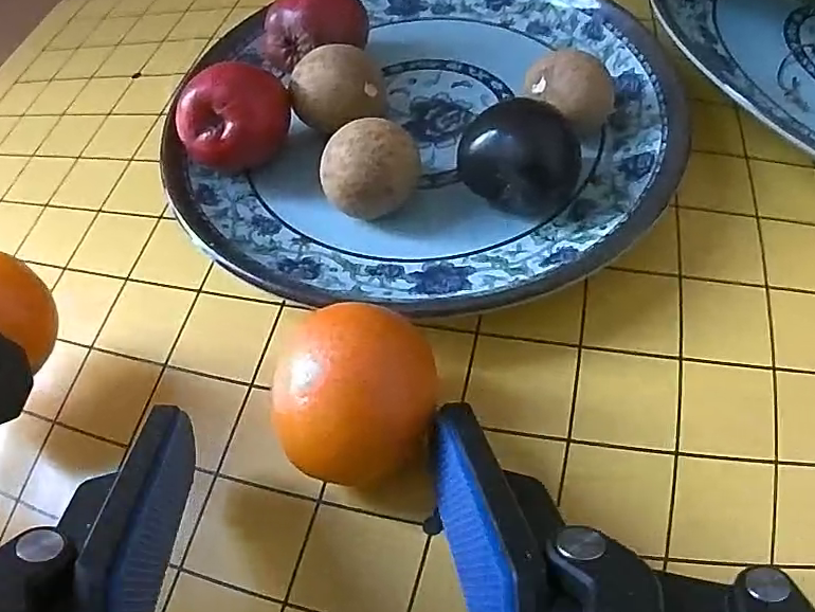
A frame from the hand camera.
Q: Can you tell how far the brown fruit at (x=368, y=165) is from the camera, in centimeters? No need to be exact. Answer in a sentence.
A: Looking through the camera, the brown fruit at (x=368, y=165) is about 15 cm away.
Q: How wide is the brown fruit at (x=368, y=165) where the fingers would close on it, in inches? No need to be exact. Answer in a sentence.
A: A grasp on the brown fruit at (x=368, y=165) requires a jaw opening of about 1 in.
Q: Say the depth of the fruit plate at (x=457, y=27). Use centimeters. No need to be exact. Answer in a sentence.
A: The z-distance from the camera to the fruit plate at (x=457, y=27) is 21 cm.
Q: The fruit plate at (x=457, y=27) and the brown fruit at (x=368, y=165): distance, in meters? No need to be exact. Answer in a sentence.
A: The straight-line distance between the fruit plate at (x=457, y=27) and the brown fruit at (x=368, y=165) is 0.09 m.
